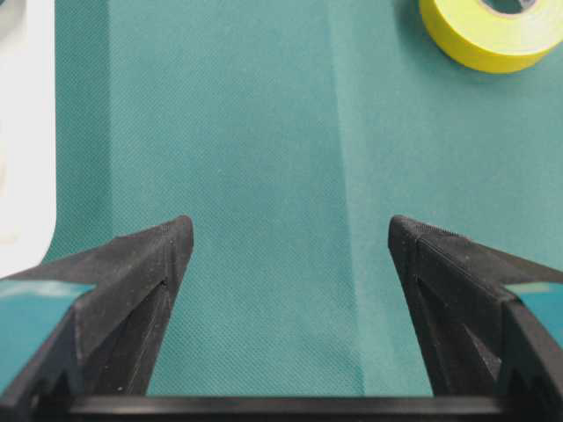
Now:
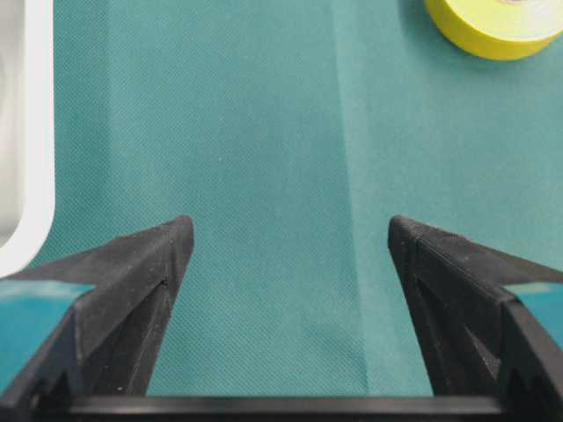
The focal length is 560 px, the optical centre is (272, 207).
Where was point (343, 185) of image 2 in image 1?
[341, 197]
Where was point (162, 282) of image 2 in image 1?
on the gripper
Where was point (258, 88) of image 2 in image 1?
[256, 100]
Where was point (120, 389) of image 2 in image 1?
on the gripper
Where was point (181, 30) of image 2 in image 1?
[181, 43]
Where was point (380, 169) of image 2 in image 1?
[377, 181]
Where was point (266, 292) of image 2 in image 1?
[264, 302]
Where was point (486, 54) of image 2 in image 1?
[482, 67]
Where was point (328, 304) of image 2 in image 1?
[325, 315]
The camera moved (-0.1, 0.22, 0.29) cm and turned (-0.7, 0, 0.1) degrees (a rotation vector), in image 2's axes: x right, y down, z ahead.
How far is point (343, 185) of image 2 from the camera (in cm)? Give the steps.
In image 1: (341, 197)
Lens distortion: small
With the camera's turn undone = (341, 197) rotated by (0.7, 0, -0.1) degrees = (341, 190)
Parallax in y = 190 - 185 = 5 px, too small to triangulate
Depth ≈ 25.5 cm
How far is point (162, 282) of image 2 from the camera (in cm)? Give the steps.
In image 1: it moves with the camera, so can't triangulate
Depth ≈ 14.6 cm
